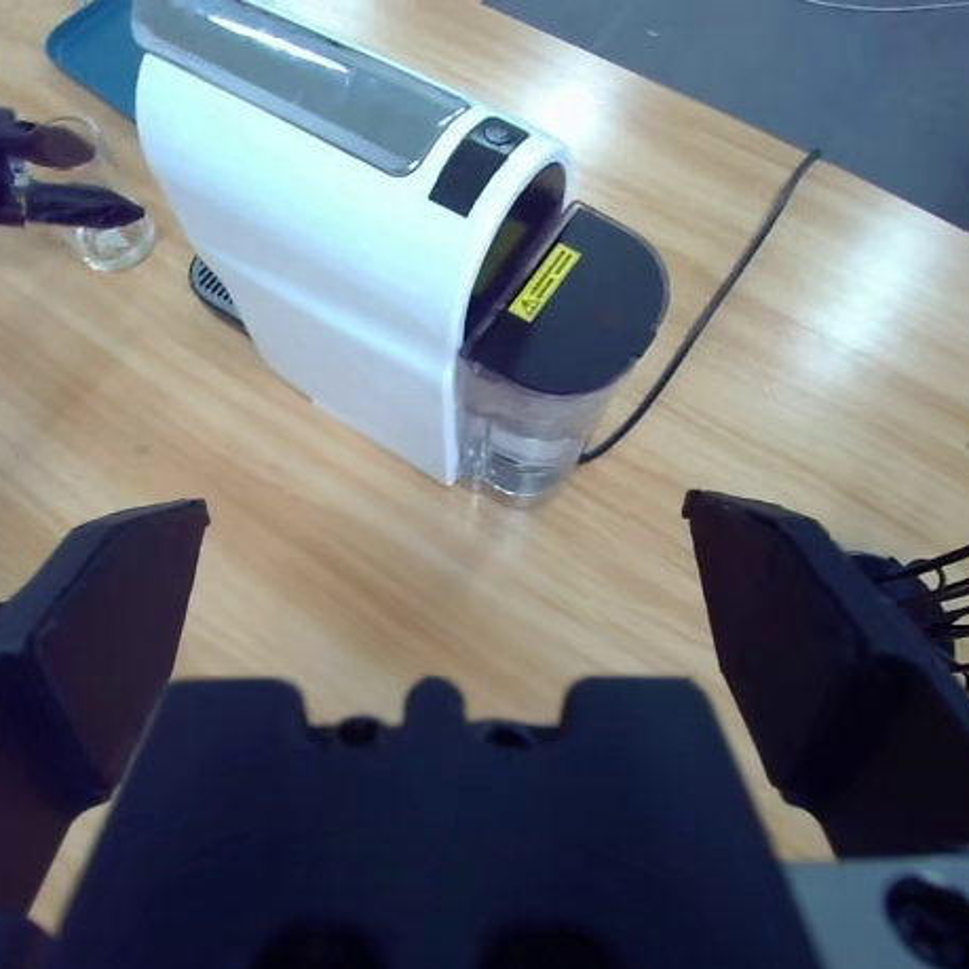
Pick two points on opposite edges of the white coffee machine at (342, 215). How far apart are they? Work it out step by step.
True span ~ 25.8 cm
Edge pixels: (138, 89), (614, 382)
Span in pixels = sqrt((614 - 138)**2 + (382 - 89)**2) = 559 px
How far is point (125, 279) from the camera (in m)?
0.505
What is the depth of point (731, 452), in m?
0.449
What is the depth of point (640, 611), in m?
0.418
